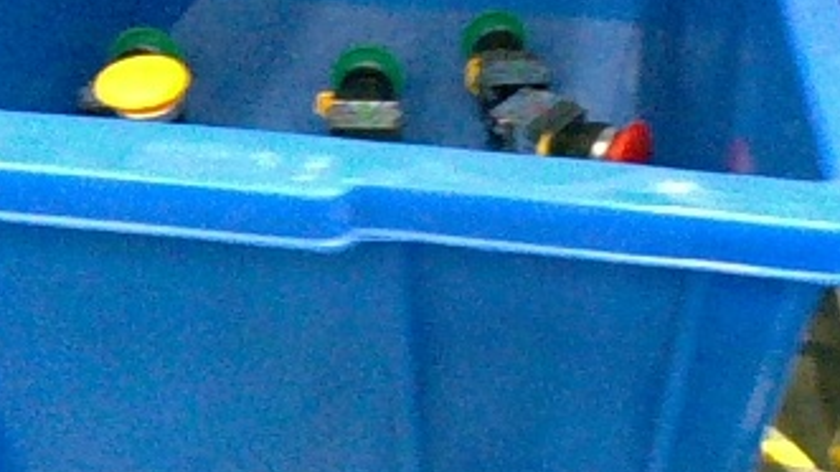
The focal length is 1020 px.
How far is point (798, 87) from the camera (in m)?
0.262
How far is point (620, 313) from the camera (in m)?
0.237
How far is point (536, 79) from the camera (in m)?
0.541
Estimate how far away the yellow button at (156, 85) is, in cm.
49.9
